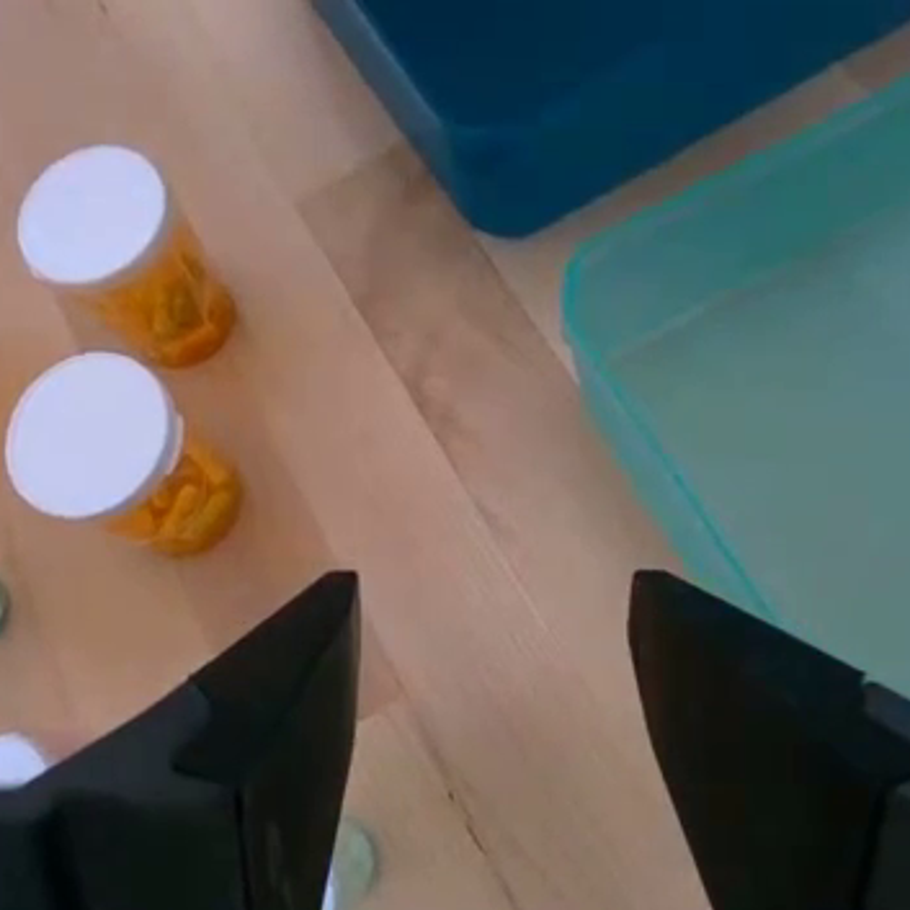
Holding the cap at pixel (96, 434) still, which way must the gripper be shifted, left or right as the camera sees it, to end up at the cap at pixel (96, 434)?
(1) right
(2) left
2
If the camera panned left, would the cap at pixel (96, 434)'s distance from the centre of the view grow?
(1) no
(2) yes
1
